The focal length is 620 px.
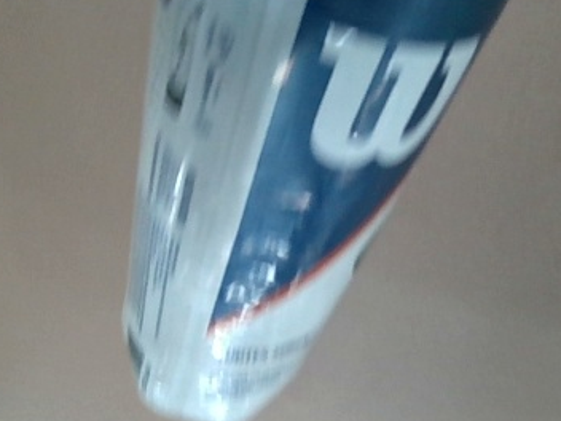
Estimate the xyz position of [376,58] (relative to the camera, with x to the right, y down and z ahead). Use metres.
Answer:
(0.017, -0.026, 0.107)

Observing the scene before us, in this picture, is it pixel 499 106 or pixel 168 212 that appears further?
pixel 499 106

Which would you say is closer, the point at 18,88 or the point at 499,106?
the point at 499,106

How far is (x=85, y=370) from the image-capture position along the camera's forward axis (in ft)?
1.287

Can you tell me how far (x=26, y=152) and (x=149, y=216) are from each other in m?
0.124

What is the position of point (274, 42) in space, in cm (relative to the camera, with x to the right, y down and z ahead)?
(-0.1, -2.9, 10.9)

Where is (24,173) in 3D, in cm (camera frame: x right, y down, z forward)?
(-11.0, -1.6, 27.3)

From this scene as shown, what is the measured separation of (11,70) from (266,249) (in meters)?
0.142

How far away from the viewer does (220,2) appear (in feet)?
0.364

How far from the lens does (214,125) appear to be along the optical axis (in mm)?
126

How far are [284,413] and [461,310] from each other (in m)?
0.154

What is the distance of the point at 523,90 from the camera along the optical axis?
0.610 feet

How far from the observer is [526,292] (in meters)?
0.243

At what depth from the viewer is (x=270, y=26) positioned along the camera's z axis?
0.108m

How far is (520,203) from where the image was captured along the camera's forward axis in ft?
0.703

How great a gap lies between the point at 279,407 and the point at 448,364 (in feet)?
0.386

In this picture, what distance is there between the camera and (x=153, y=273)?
0.176 m

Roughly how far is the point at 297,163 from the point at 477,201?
114 millimetres

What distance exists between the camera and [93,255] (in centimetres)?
30.3

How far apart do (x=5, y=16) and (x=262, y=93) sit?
14.3cm

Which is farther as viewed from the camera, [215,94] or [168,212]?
[168,212]

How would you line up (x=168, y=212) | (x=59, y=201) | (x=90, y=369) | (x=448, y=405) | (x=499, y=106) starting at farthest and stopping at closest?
(x=90, y=369) > (x=448, y=405) > (x=59, y=201) > (x=499, y=106) > (x=168, y=212)

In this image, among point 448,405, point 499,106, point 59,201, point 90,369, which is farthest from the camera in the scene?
point 90,369
